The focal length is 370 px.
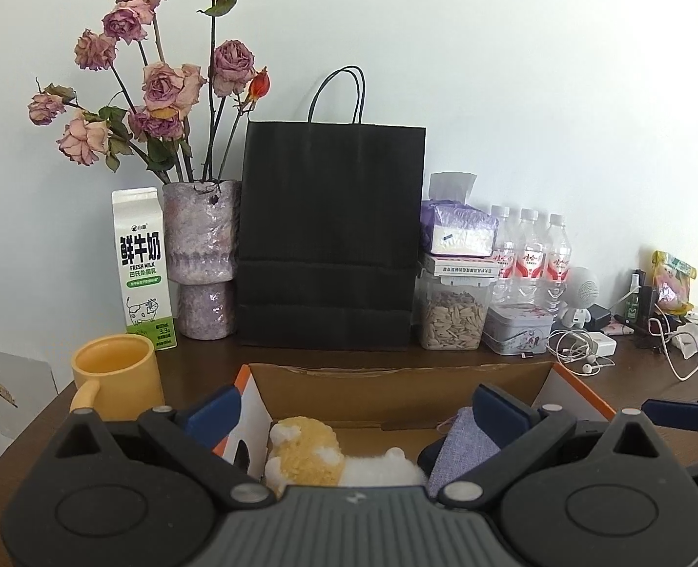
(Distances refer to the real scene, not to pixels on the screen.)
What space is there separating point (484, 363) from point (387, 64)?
51.4 centimetres

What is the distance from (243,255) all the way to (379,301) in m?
0.20

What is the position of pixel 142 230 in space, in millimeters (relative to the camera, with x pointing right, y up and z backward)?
(-279, 74, -435)

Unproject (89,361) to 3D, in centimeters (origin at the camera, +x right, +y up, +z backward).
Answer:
(-27.9, -8.0, -31.2)

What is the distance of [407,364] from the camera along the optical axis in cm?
50.6

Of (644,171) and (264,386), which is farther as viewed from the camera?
(644,171)

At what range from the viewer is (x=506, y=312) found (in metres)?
0.55

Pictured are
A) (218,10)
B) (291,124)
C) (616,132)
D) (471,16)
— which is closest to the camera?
(218,10)

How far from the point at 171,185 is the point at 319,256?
24.0cm

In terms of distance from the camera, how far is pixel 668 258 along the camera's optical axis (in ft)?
2.04

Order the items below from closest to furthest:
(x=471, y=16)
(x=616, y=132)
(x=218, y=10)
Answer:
(x=218, y=10) → (x=471, y=16) → (x=616, y=132)

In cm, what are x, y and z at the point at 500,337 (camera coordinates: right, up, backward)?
(23.6, -8.4, -53.3)

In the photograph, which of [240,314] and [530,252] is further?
[530,252]

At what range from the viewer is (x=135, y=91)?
0.52 metres

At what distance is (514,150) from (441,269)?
30.8 cm

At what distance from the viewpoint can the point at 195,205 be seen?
1.536 ft

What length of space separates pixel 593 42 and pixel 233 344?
0.93m

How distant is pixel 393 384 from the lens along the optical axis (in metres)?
0.34

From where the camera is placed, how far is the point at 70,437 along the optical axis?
0.07 m

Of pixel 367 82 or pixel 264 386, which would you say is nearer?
pixel 264 386

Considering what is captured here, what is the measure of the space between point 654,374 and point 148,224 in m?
0.83

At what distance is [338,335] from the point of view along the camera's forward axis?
535 millimetres

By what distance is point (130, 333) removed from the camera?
450 mm
